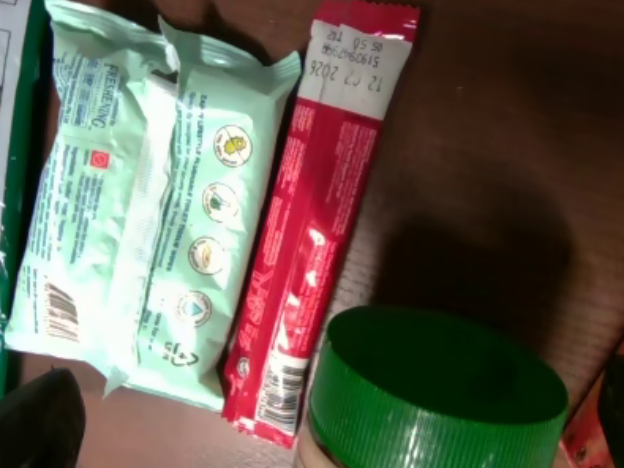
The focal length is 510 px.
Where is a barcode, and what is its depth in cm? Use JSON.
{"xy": [62, 315], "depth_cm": 17.5}
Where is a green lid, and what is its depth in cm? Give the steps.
Pixel: (438, 403)
Edges: (315, 380), (557, 440)
Span in pixels = sqrt((557 - 315)^2 + (440 - 380)^2) = 249 px
Physical span ≈ 5.8 cm
Distance = focal length * physical span / span in pixels = 510 * 5.8 / 249 = 11.9 cm
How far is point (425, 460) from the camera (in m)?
0.110
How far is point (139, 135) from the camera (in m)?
0.160
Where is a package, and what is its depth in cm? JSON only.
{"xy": [360, 30], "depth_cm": 15.7}
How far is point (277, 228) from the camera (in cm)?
16.8
